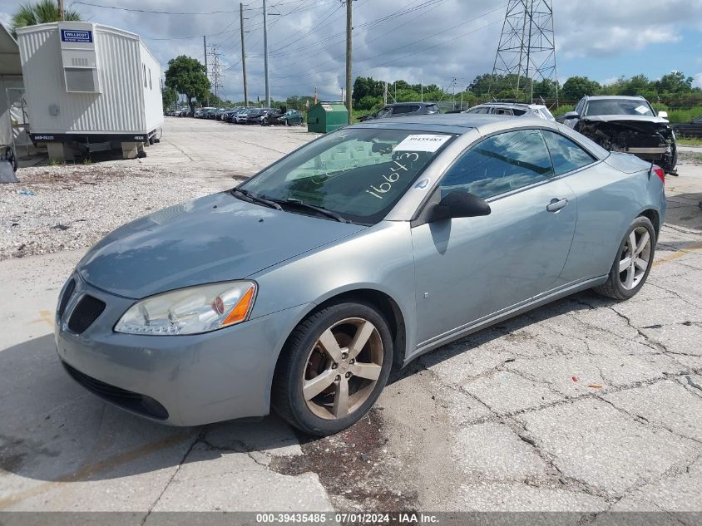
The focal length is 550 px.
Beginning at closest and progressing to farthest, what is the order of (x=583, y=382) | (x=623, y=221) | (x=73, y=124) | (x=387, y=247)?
(x=387, y=247)
(x=583, y=382)
(x=623, y=221)
(x=73, y=124)

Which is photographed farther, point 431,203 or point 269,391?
point 431,203

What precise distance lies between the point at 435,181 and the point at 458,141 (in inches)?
16.2

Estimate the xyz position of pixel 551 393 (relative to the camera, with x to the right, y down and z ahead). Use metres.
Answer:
(1.21, 0.78, 3.28)

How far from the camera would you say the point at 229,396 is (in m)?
2.46

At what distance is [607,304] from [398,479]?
2977mm

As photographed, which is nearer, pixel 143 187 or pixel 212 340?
pixel 212 340

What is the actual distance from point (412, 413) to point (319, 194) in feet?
4.63

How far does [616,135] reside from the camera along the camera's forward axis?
12.1 meters

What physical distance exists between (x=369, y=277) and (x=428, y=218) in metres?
0.56

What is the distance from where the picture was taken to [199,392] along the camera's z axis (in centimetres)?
240

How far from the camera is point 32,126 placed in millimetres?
14022

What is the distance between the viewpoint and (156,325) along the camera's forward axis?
241 centimetres

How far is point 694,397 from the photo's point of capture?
10.6ft

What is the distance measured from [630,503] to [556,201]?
78.7 inches

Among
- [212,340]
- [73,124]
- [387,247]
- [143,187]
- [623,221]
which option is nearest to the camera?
[212,340]

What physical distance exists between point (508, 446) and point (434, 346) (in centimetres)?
72

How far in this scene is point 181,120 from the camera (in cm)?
5636

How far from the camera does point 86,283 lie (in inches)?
108

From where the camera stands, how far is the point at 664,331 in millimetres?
4143

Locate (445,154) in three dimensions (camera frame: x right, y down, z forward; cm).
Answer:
(57, -66, 331)

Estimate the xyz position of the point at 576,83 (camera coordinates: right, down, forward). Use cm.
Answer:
(2378, -1892, 5757)

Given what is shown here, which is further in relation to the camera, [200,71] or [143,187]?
[200,71]
